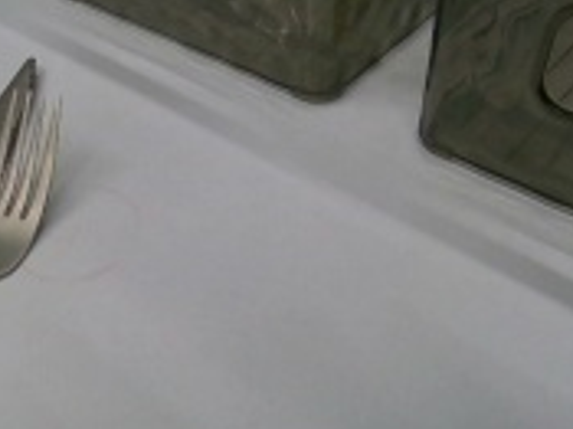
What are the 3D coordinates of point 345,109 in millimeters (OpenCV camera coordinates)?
(19, -35, 248)

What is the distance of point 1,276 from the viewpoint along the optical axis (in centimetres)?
19.6

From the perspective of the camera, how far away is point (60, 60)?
27.5 centimetres

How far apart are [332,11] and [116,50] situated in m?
0.094

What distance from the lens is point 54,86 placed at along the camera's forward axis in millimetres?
263

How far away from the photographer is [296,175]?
226 millimetres

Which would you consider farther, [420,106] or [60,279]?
[420,106]

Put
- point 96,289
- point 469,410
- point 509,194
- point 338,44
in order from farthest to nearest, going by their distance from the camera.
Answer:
point 338,44 > point 509,194 > point 96,289 > point 469,410

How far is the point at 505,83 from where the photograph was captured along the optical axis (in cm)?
20.5

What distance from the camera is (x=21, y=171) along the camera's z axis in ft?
0.745

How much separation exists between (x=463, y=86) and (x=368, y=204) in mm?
43

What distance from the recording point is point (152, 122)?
0.246 metres

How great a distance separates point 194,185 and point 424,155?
72 mm

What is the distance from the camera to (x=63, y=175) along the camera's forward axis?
22.8cm

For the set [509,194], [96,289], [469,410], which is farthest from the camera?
[509,194]

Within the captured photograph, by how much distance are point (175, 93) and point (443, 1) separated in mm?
100

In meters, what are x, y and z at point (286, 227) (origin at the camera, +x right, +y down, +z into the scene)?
(-0.001, 0.004, 0.210)

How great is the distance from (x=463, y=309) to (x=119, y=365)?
0.291 ft

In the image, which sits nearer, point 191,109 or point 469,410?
point 469,410

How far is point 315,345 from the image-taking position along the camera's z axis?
0.593 feet

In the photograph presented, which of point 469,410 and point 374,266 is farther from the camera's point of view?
point 374,266

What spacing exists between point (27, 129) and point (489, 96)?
0.495 feet

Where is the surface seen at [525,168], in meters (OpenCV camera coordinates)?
(0.068, -0.013, 0.217)
